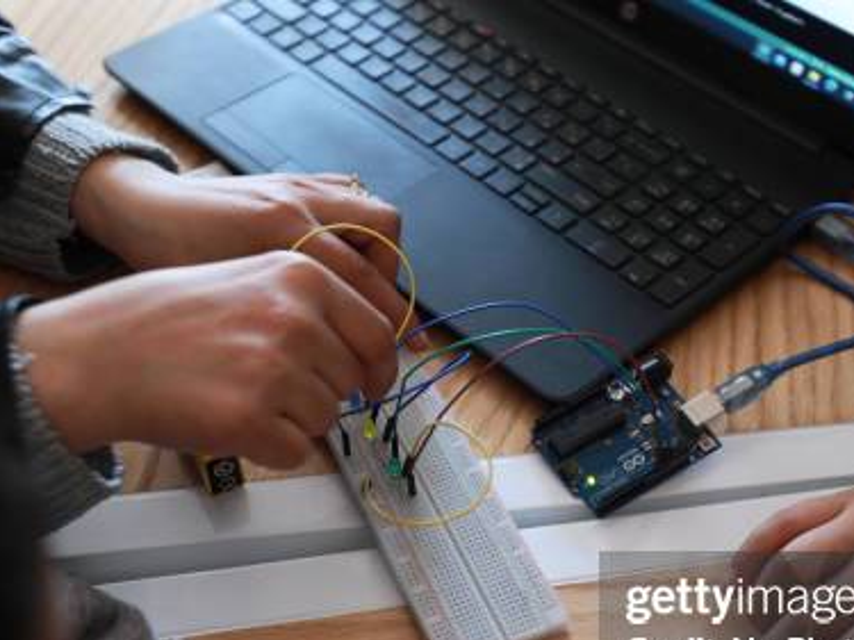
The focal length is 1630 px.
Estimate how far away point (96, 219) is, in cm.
65.1
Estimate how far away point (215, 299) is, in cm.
57.4
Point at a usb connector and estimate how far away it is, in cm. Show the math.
Location: (729, 397)
Opposite edges: (691, 420), (773, 370)
Span in pixels = sqrt((773 - 691)^2 + (420 - 370)^2) = 96 px
True span ≈ 3.7 cm
Depth = focal length * true span / span in pixels = 1630 * 3.7 / 96 = 62.8 cm
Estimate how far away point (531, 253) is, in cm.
66.8
